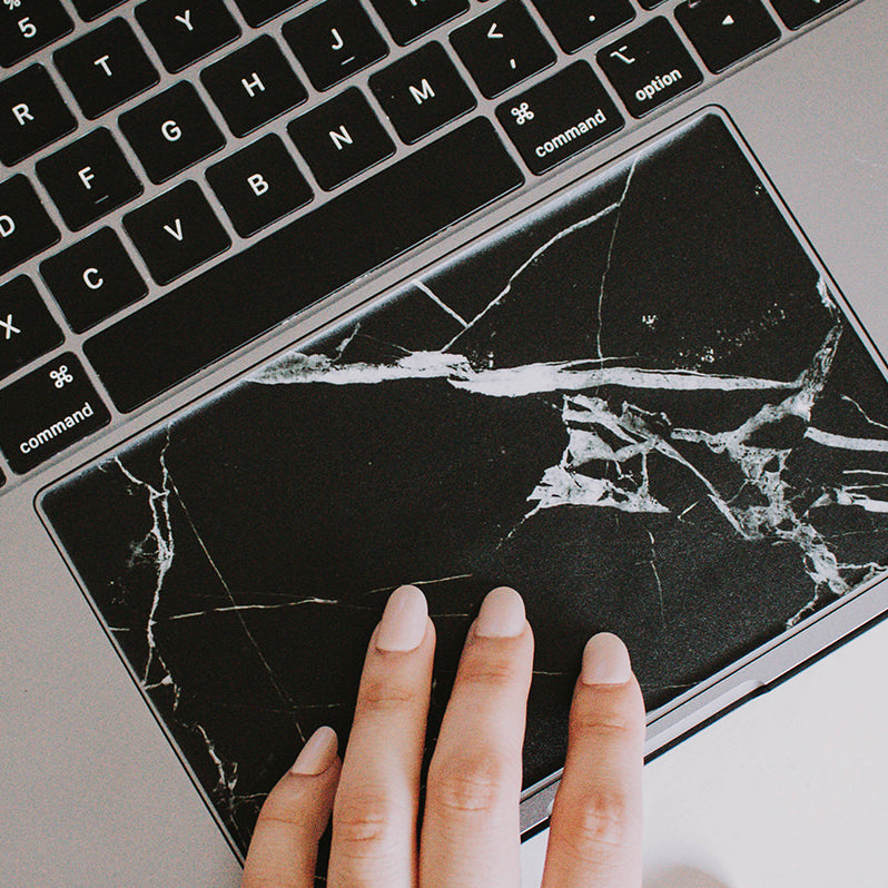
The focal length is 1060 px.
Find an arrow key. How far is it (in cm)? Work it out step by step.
Pixel: (727, 23)
Endpoints: (677, 19), (777, 25)
Apparent size = sqrt((777 - 677)**2 + (25 - 19)**2) = 100 px
Real size ~ 2.0 cm
Distance = focal length * real size / apparent size = 1060 * 2.0 / 100 = 21.2 cm
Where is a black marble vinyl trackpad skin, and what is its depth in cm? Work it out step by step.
Pixel: (514, 466)
Endpoints: (100, 613), (868, 353)
Apparent size = sqrt((868 - 100)**2 + (613 - 353)**2) = 811 px
Real size ~ 15.8 cm
Distance = focal length * real size / apparent size = 1060 * 15.8 / 811 = 20.7 cm
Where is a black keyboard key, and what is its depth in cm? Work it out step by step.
Pixel: (316, 267)
Endpoints: (104, 380), (504, 147)
Apparent size = sqrt((504 - 104)**2 + (380 - 147)**2) = 463 px
Real size ~ 8.9 cm
Distance = focal length * real size / apparent size = 1060 * 8.9 / 463 = 20.4 cm
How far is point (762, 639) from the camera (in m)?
0.207
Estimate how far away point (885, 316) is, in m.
0.208
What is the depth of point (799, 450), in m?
0.208
